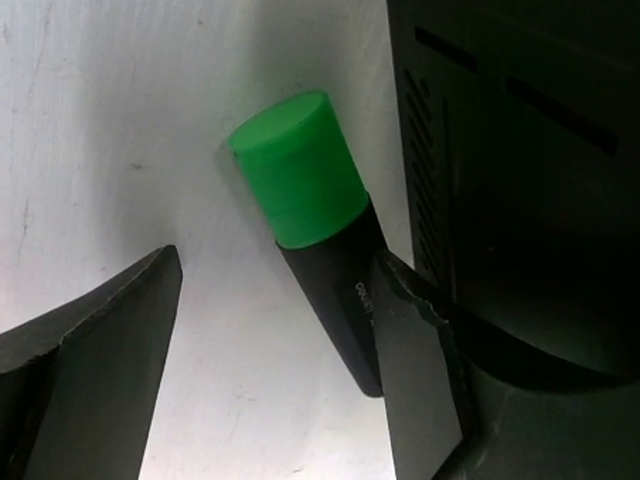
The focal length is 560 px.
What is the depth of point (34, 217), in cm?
13.6
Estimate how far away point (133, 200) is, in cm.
14.0
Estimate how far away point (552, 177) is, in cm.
8.4
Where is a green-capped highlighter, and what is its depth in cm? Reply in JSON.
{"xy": [290, 150], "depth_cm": 12.6}
